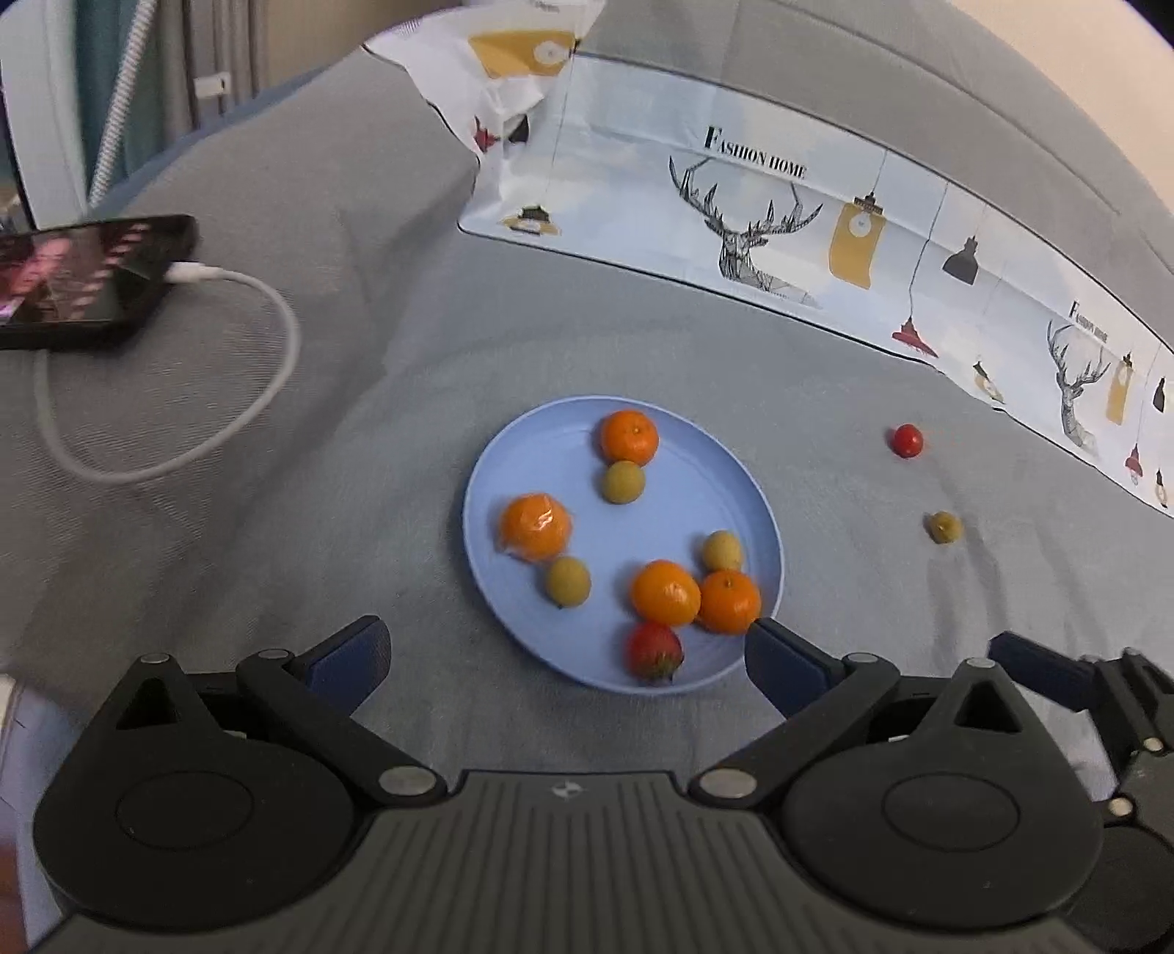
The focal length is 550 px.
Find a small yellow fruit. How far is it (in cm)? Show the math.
Pixel: (569, 577)
Opposite edges: (568, 556), (568, 607)
Span in pixels = 607 - 556 = 51 px
True span ~ 2.7 cm
Depth = focal length * true span / span in pixels = 550 * 2.7 / 51 = 29.1 cm
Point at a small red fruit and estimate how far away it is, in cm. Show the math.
Pixel: (654, 654)
Opposite edges: (625, 651), (683, 651)
Span in pixels = 683 - 625 = 58 px
True span ~ 3.1 cm
Depth = focal length * true span / span in pixels = 550 * 3.1 / 58 = 29.4 cm
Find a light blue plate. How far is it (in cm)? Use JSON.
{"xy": [698, 492], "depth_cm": 35.9}
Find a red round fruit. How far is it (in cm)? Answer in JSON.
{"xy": [907, 439], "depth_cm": 43.7}
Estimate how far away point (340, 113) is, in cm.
28.3
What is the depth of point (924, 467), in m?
0.442
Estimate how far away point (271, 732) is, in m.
0.075
